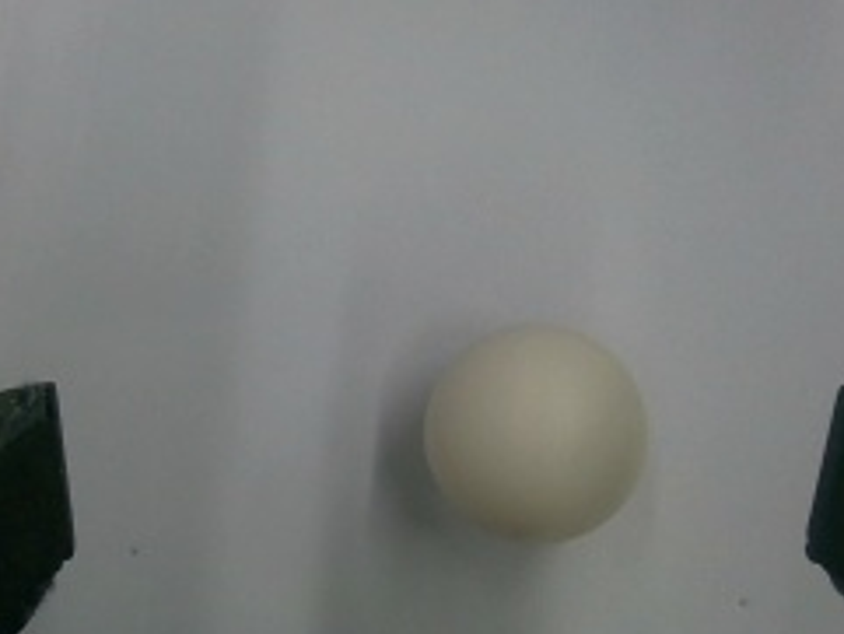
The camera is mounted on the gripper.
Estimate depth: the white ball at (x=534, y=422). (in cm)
12.7 cm
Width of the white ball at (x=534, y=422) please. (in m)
0.038 m
